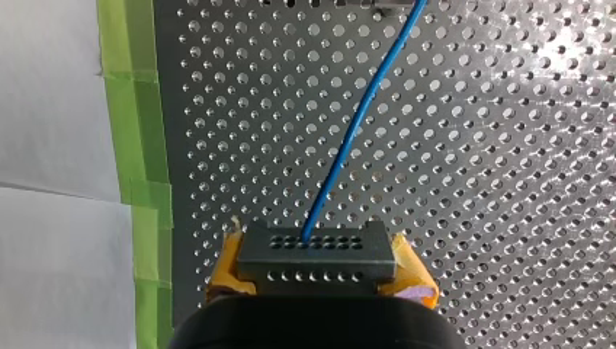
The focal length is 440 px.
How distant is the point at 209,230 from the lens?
423 mm

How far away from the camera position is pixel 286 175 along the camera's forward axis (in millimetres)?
395

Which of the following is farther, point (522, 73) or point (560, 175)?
point (560, 175)

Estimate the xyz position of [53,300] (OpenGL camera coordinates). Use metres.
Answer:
(-0.285, -0.126, -0.488)

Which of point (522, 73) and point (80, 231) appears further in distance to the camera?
point (80, 231)

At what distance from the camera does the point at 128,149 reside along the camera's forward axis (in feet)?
1.331

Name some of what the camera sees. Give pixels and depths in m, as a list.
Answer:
- perforated table (509, 181): 0.373 m

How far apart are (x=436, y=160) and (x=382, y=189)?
5.2 centimetres

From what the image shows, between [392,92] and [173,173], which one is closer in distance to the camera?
[392,92]

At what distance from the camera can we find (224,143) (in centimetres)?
39.3

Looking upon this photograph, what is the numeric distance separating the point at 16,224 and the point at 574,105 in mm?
535

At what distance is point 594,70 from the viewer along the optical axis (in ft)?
1.107

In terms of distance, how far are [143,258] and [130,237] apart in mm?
24

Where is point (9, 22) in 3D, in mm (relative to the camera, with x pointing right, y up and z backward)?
(-263, 144, -382)

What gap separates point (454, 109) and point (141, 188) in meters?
0.292

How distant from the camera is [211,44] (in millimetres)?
366

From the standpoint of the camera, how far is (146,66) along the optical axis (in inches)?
14.90

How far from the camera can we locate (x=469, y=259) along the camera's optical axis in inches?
15.79
